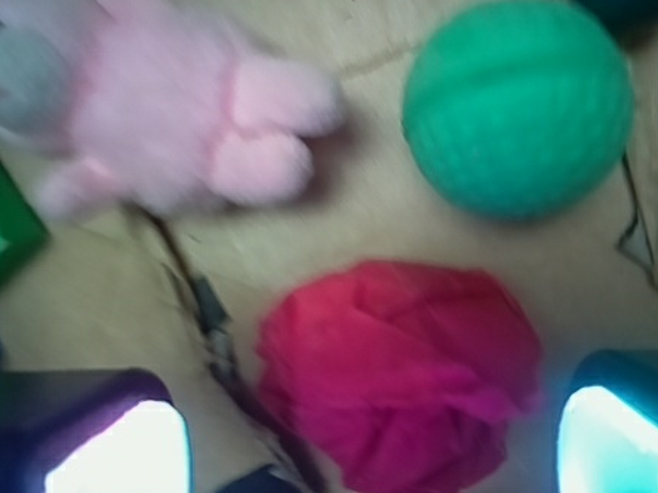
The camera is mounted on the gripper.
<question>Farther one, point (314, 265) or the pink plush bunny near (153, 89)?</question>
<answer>point (314, 265)</answer>
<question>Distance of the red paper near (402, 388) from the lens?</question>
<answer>67 mm</answer>
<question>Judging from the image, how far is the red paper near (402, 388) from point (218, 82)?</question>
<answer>62 mm</answer>
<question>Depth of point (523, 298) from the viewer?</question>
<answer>108 mm</answer>
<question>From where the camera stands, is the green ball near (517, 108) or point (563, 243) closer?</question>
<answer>the green ball near (517, 108)</answer>
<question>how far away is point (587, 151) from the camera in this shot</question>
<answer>73 mm</answer>
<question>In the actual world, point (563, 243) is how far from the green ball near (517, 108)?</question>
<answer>46 mm</answer>
